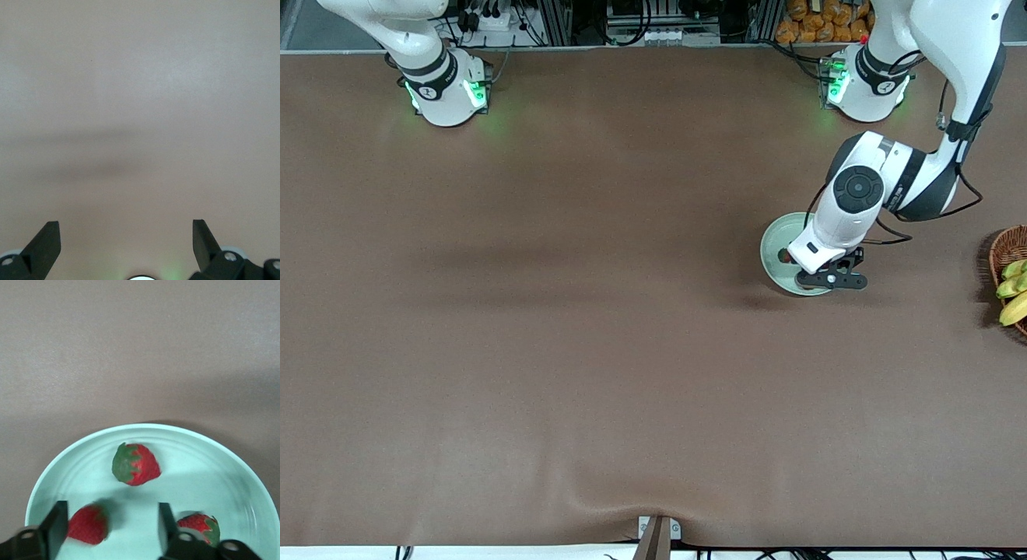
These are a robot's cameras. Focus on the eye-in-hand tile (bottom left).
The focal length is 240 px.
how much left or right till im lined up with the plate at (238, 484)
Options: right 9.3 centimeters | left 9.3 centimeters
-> right 9.3 centimeters
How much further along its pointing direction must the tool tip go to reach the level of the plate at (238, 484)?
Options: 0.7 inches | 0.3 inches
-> 0.7 inches
